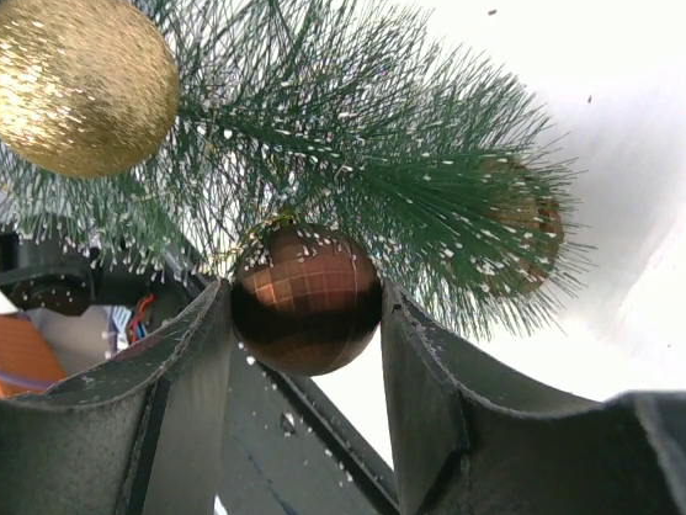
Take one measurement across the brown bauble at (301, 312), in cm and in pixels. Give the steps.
Real span ≈ 4.3 cm
Edge pixels: (283, 371), (327, 230)
Span in the image = √((327 − 283)² + (371 − 230)²) = 148 px
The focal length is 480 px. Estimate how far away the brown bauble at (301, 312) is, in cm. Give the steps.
Distance from the camera = focal length × real span / span in the image = 480 × 4.3 / 148 = 13.9 cm
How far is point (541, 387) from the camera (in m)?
0.074
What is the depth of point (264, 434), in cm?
38.7
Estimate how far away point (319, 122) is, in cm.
16.0
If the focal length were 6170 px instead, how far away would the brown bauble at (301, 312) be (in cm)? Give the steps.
Distance from the camera = focal length × real span / span in the image = 6170 × 4.3 / 148 = 179.3 cm
